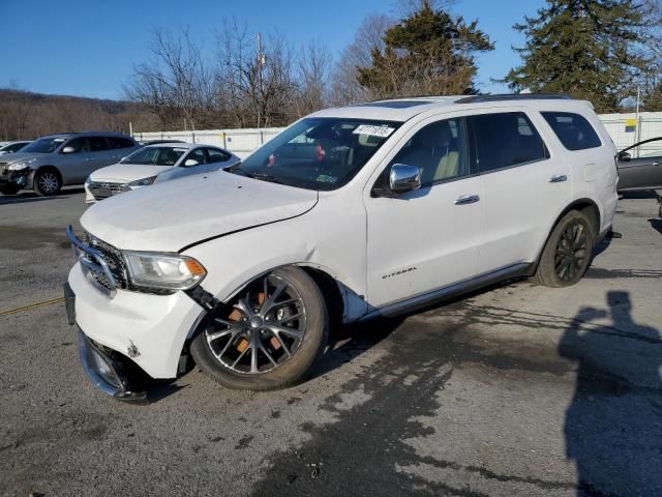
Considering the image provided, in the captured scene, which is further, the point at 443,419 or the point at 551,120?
the point at 551,120

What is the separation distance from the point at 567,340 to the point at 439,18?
110 ft

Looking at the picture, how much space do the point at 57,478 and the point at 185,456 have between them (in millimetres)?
601

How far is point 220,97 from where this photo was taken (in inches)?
1517

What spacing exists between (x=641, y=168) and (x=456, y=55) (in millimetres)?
25693

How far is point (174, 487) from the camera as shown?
106 inches

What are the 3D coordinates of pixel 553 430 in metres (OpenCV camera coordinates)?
(1.23, 1.00, 3.15)

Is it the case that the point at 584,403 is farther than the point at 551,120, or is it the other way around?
the point at 551,120

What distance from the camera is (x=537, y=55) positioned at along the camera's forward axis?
119ft

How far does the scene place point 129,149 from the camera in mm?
17125

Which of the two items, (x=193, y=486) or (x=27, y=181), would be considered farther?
(x=27, y=181)

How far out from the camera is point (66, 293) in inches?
146

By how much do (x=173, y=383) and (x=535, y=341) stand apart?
8.91ft

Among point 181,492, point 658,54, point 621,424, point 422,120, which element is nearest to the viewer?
point 181,492

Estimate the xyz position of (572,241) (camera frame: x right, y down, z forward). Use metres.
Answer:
(2.35, -0.07, 5.55)

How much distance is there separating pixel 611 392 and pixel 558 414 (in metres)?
0.51

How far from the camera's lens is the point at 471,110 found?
4.68 metres

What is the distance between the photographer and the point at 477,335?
4.52 metres

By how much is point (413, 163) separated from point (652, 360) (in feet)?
7.19

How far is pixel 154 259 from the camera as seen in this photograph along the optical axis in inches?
124

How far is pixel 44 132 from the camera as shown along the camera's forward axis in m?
55.1

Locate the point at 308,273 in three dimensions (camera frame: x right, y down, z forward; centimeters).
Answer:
(-14, 16, 364)

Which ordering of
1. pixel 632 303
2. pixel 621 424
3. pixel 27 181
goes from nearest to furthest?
pixel 621 424, pixel 632 303, pixel 27 181
